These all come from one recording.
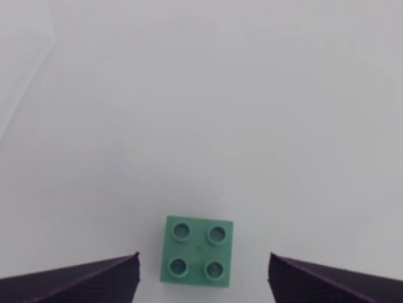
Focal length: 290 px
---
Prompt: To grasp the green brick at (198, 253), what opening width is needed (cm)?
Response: 3.2 cm

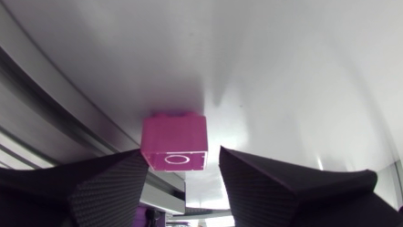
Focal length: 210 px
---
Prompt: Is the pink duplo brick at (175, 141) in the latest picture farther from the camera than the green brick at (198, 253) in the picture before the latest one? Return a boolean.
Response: false

